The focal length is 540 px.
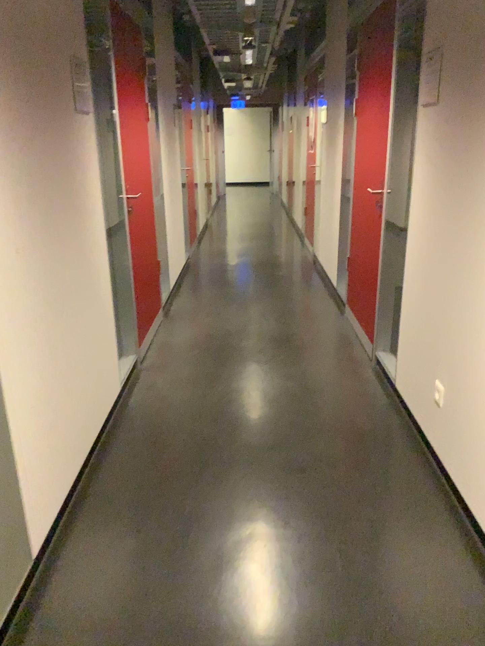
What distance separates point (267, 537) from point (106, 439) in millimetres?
1020

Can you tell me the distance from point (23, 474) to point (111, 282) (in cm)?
139

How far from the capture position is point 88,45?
2.42m

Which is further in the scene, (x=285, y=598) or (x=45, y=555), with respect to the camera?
(x=45, y=555)

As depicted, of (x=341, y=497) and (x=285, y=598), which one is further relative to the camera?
(x=341, y=497)

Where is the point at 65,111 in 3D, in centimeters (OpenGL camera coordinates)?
(-69, 80, -210)

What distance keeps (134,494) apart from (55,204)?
46.7 inches

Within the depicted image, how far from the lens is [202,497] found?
2164 mm

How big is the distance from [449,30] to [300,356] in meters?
2.07

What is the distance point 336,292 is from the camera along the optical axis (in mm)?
4539

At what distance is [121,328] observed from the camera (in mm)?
3092

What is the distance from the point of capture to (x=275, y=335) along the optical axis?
154 inches

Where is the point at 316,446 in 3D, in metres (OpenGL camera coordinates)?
(0.35, -0.61, -2.51)

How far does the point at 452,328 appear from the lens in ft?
6.74

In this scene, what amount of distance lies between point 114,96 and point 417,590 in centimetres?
268

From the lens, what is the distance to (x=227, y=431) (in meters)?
2.65

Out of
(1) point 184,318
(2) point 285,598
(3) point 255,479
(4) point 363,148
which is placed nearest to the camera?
(2) point 285,598

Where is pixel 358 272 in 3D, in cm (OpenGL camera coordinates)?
(81, 30, -372)

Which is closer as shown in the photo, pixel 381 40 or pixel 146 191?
pixel 381 40

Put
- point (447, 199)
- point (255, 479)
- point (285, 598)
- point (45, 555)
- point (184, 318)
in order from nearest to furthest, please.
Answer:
1. point (285, 598)
2. point (45, 555)
3. point (447, 199)
4. point (255, 479)
5. point (184, 318)

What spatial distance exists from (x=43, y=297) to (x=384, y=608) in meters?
1.49

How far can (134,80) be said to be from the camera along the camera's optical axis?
3.39 metres

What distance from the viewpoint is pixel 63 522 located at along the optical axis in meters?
2.02
